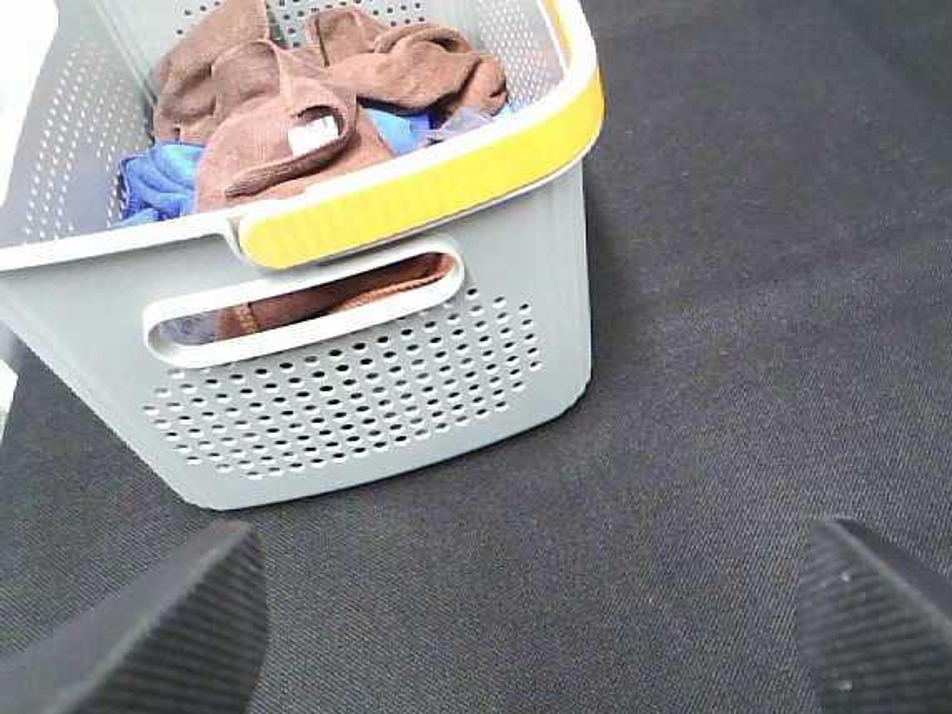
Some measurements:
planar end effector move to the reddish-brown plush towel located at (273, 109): Left by 6 in and up by 2 in
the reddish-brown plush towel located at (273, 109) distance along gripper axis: 16 in
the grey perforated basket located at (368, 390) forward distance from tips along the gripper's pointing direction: 9 in
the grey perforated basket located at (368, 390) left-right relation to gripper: Left
